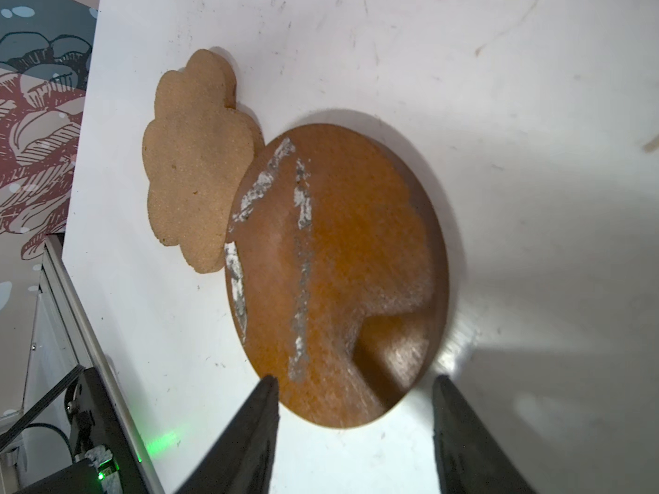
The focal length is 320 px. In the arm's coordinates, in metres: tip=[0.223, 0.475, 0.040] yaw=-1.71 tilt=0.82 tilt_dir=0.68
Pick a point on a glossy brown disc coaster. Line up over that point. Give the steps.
Glossy brown disc coaster: at (334, 269)
Going straight down, the gripper lands at: (376, 373)
Gap right in the picture ≈ -0.017 m
Gap up in the picture ≈ 0.031 m
Picture right, in the arm's axes = (cos(yaw), sin(yaw)) = (cos(-1.71), sin(-1.71)) = (-0.139, -0.990)
Picture up, in the arm's axes = (-sin(yaw), cos(yaw)) = (0.990, -0.139)
Move = gap right × picture right + gap up × picture up = -0.017 × (-0.139, -0.990) + 0.031 × (0.990, -0.139) = (0.033, 0.013) m
Goal = tip + move = (0.223, 0.475) + (0.033, 0.013) = (0.256, 0.488) m
Length of the move = √(0.033² + 0.013²) = 0.035 m
Lined up already (within 0.02 m)? 0.035 ≥ 0.02, so no
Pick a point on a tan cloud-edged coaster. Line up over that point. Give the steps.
Tan cloud-edged coaster: at (199, 158)
Going straight down, the gripper lands at: (376, 373)
Gap right in the picture ≈ -0.120 m
Gap up in the picture ≈ 0.083 m
Picture right, in the arm's axes = (cos(yaw), sin(yaw)) = (cos(-1.71), sin(-1.71)) = (-0.139, -0.990)
Picture up, in the arm's axes = (-sin(yaw), cos(yaw)) = (0.990, -0.139)
Move = gap right × picture right + gap up × picture up = -0.120 × (-0.139, -0.990) + 0.083 × (0.990, -0.139) = (0.099, 0.107) m
Goal = tip + move = (0.223, 0.475) + (0.099, 0.107) = (0.322, 0.582) m
Length of the move = √(0.099² + 0.107²) = 0.146 m
Lined up already (within 0.02 m)? 0.146 ≥ 0.02, so no
